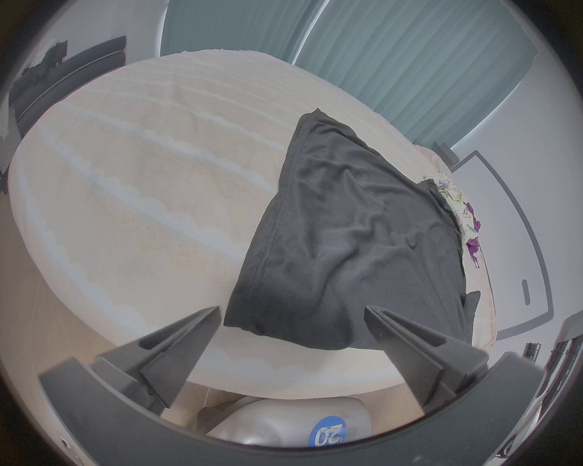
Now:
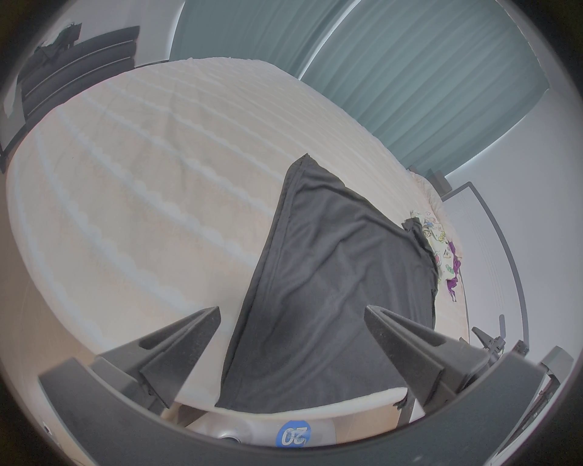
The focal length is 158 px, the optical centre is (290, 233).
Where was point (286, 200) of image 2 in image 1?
[302, 142]
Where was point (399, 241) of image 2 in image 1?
[417, 196]
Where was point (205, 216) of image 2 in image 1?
[220, 150]
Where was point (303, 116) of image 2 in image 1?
[303, 89]
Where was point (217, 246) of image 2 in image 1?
[235, 175]
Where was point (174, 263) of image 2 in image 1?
[186, 190]
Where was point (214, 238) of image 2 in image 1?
[231, 168]
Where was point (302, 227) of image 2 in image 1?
[323, 166]
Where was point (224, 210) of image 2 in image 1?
[240, 147]
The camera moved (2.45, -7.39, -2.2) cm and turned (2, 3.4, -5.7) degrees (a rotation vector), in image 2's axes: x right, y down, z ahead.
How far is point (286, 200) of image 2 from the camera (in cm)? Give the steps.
In image 1: (302, 142)
Lens distortion: too large to triangulate
Estimated depth ~ 24.2 cm
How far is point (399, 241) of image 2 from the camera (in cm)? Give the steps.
In image 1: (417, 196)
Lens distortion: too large to triangulate
Estimated depth ~ 39.6 cm
